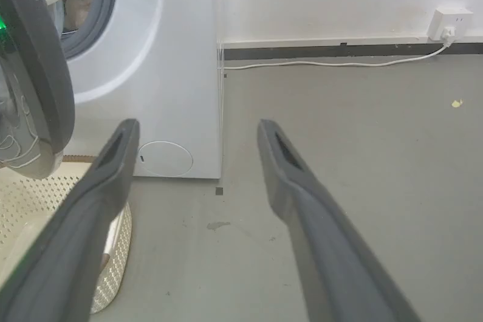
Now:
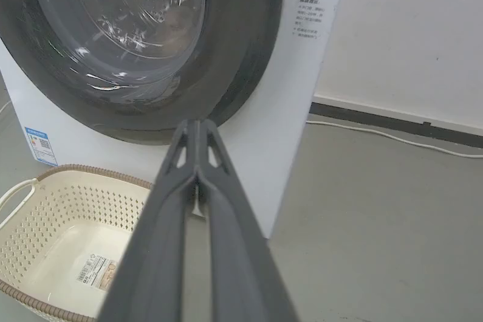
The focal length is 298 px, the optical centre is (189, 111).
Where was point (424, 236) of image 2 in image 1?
[356, 141]
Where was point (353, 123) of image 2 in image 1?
[281, 59]
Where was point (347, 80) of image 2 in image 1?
[267, 20]
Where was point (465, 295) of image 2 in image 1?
[396, 181]
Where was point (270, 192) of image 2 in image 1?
[206, 134]
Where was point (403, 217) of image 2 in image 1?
[335, 130]
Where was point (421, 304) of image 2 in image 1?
[361, 198]
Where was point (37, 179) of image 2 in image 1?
out of view
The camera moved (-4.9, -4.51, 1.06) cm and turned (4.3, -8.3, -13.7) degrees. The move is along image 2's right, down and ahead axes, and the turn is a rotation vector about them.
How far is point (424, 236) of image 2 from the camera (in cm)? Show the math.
Same point in image 1: (356, 141)
Lens distortion: too large to triangulate
Depth by eye: about 63.9 cm
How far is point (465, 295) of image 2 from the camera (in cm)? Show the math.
Same point in image 1: (396, 181)
Lens distortion: too large to triangulate
Depth by eye: about 53.3 cm
